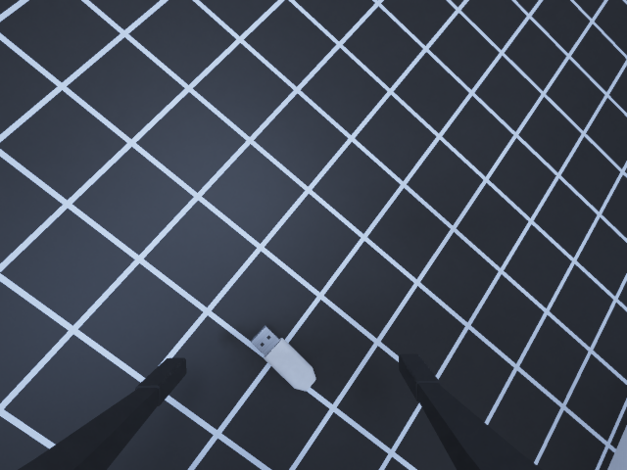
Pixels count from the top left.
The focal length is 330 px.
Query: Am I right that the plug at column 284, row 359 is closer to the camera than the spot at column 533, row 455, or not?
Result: Yes.
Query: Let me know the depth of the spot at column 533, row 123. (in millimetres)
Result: 258 millimetres, roughly.
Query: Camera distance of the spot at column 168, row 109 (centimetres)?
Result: About 20 centimetres.
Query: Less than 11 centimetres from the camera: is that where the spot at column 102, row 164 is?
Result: No.
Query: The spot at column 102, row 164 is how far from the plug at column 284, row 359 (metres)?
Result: Roughly 0.15 metres.
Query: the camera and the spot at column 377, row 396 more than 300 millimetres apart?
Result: No.
